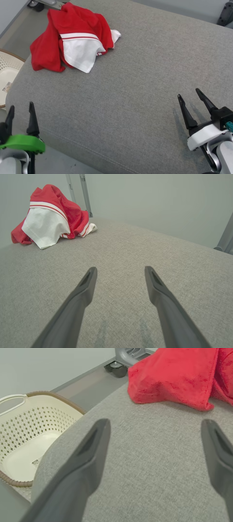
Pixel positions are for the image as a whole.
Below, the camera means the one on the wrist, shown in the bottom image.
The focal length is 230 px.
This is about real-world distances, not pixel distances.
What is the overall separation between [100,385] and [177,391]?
2.325 ft

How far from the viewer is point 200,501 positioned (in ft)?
0.63

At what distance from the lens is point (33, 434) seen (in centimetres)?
73.4

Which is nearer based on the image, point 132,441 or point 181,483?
point 181,483

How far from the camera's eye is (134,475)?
0.22 meters

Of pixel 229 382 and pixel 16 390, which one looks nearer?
pixel 229 382

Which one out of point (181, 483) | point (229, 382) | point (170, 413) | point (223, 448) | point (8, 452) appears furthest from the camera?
point (8, 452)

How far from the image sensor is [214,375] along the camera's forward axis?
0.801 ft

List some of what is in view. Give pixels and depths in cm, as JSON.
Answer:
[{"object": "cream perforated laundry basket", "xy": [32, 428], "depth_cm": 72.2}]

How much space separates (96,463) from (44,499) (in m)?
0.02

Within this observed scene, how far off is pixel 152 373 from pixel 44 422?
0.54m

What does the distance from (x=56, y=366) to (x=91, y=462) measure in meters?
0.76

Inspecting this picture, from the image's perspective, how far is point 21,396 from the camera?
2.209 ft

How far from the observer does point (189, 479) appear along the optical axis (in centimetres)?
20.7

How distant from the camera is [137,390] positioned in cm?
27.8

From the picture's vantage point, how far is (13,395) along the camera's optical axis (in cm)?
67.4

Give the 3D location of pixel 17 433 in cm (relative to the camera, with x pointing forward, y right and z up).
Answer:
(69.4, -28.1, 0.6)

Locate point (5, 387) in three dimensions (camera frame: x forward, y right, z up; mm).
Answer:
(697, -321, 140)
